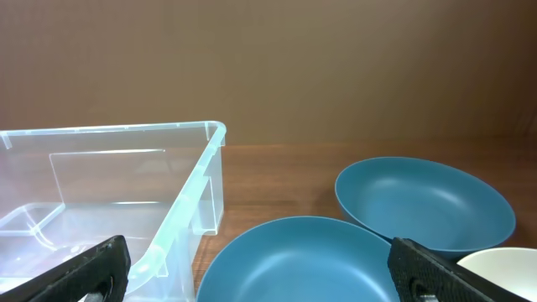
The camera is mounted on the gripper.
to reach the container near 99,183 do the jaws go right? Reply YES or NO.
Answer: NO.
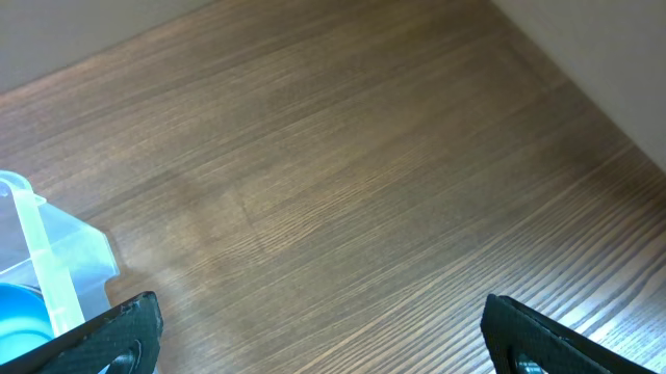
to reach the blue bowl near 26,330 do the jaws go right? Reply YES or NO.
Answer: NO.
